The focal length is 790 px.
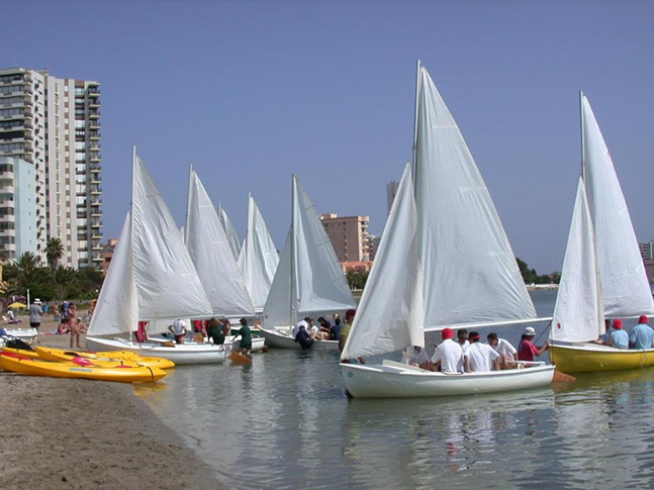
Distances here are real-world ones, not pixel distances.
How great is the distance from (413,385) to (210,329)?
13.8 m

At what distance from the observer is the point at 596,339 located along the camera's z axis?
23.6 m

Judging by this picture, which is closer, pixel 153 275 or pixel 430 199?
pixel 430 199

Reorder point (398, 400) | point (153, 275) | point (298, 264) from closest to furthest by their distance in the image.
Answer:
point (398, 400), point (153, 275), point (298, 264)

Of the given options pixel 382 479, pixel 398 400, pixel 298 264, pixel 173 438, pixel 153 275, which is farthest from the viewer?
pixel 298 264

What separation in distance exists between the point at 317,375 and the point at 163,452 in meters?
11.9

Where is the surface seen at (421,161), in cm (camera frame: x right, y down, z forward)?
(228, -204, 1918)

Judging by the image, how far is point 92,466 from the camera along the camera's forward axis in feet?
38.5

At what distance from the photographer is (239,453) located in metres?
13.7

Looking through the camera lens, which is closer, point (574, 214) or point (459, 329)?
point (459, 329)

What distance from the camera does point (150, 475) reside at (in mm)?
11506

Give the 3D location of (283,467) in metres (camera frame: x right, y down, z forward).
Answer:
(-0.70, 3.57, 12.69)

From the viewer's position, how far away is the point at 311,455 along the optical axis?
1359cm

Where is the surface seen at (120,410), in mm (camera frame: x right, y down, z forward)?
(-4584, 3685, 17545)

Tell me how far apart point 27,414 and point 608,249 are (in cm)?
1871

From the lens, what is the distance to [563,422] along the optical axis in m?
16.1

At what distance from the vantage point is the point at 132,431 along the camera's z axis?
15064 millimetres

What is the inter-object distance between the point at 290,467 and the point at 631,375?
45.6 ft

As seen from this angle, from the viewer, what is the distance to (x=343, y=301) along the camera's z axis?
3669 cm

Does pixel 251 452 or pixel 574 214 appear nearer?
pixel 251 452

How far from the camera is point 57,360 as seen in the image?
22408mm

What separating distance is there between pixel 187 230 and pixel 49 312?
40.8 metres

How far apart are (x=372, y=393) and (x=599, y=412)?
5.00m
